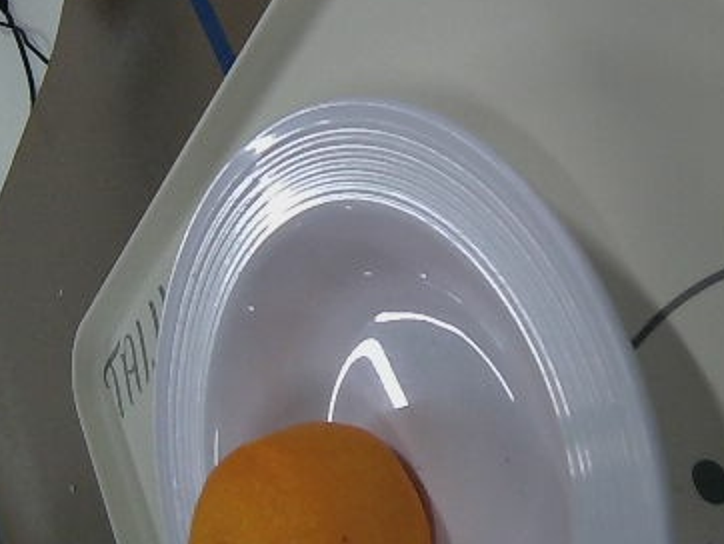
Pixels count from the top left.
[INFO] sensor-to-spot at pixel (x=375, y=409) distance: 30.2 centimetres
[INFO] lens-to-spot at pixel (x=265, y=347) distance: 32.6 centimetres
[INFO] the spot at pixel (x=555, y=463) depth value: 24.4 centimetres
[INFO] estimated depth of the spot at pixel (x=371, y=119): 27.5 centimetres
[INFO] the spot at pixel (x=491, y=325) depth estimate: 25.9 centimetres
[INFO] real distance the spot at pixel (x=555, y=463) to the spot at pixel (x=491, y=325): 4.2 centimetres
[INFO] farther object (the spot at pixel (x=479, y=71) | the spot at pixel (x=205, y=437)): the spot at pixel (x=205, y=437)
